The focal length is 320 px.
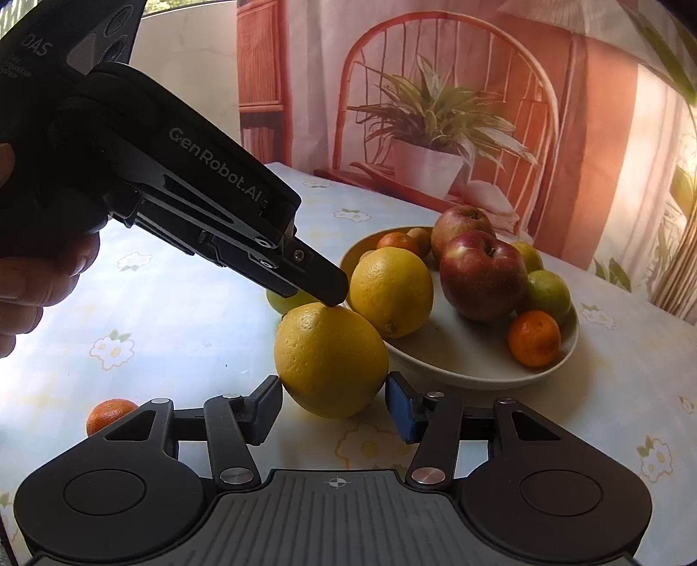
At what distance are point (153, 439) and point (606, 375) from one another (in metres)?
0.289

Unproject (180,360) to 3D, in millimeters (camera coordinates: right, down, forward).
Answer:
(-105, 38, 202)

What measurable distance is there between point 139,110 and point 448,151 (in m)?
0.513

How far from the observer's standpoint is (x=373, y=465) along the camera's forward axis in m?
0.150

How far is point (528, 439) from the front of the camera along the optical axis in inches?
2.79

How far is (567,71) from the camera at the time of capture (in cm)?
27.7

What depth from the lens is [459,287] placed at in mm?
206

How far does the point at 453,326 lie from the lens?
228 millimetres

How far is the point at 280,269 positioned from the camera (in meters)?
0.135

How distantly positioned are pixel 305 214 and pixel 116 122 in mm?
336

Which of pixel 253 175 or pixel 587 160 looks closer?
pixel 253 175

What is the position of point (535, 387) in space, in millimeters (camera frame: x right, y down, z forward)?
(136, 56, 185)

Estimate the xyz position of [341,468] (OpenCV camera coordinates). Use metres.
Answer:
(0.004, 0.082, 0.149)

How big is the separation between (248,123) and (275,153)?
0.409ft

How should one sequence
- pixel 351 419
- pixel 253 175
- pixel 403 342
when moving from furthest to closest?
pixel 403 342, pixel 351 419, pixel 253 175

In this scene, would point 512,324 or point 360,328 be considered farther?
point 512,324

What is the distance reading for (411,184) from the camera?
0.549 metres

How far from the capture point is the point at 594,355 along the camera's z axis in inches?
8.04

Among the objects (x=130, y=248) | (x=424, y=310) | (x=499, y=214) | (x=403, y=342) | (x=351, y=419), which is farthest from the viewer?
(x=499, y=214)

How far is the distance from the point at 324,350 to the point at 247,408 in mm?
39

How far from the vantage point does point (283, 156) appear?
2.276 ft

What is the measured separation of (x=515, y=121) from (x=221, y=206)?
19.11 inches

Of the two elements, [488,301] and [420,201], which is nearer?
[488,301]
